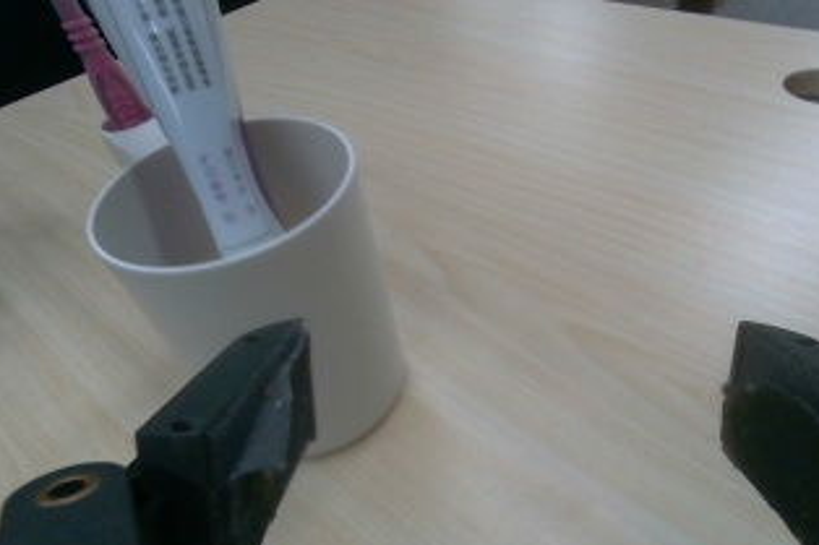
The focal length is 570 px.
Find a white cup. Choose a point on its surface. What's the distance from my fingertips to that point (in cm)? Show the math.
Where the fingertips would meet: at (510, 345), depth ≈ 11.2 cm
White cup: at (207, 295), depth ≈ 14.5 cm
Ahead = object depth − fingertip depth = 14.5 − 11.2 = 3.3 cm
Right of the fingertips ≈ -7.5 cm
Down from the fingertips ≈ -1.1 cm
Total distance = √(ahead² + right² + down²) = √(3.3² + (-7.5)² + (-1.1)²) = 8.3 cm
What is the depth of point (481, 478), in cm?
19.6
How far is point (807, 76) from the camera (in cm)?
36.4
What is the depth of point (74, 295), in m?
0.291
